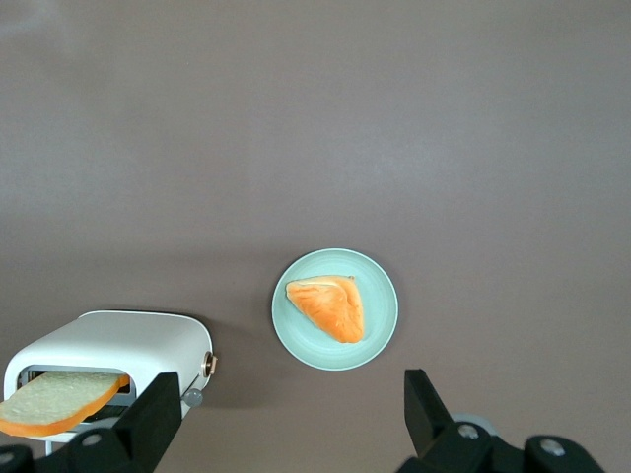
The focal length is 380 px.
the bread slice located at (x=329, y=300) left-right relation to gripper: Right
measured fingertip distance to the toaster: 0.43 metres
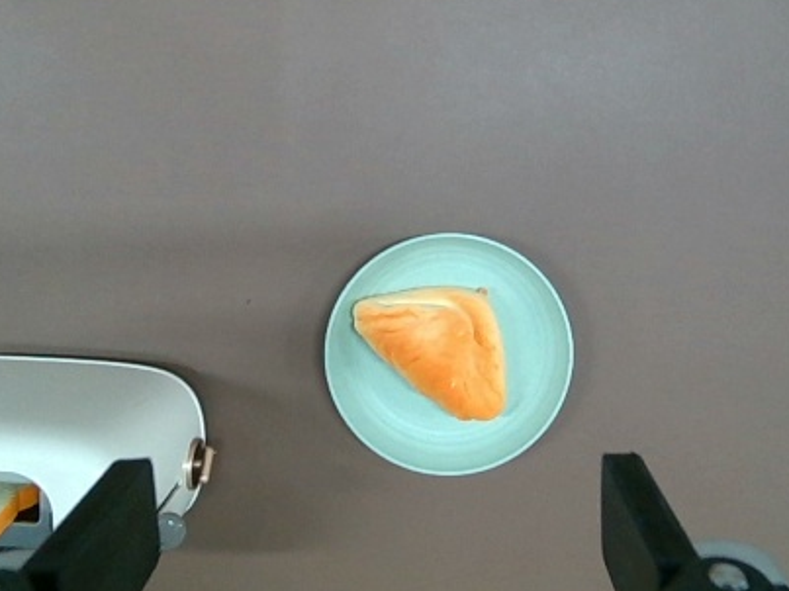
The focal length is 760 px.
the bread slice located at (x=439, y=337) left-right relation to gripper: Right
